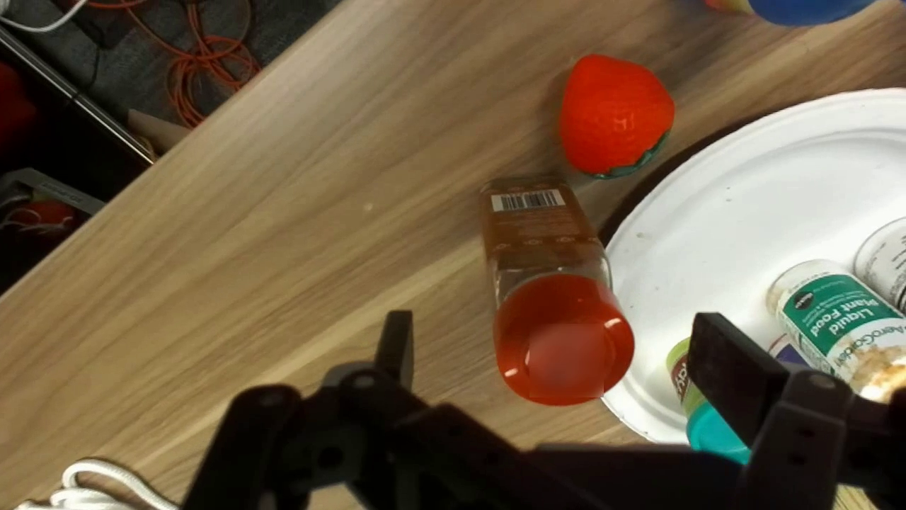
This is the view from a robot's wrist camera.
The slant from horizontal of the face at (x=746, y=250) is 2 deg.
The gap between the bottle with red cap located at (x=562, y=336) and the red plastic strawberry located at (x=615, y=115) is 1.1 centimeters.
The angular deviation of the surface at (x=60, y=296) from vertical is 90 deg.
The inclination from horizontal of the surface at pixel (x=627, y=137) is 1 deg.
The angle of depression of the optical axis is 61 deg.
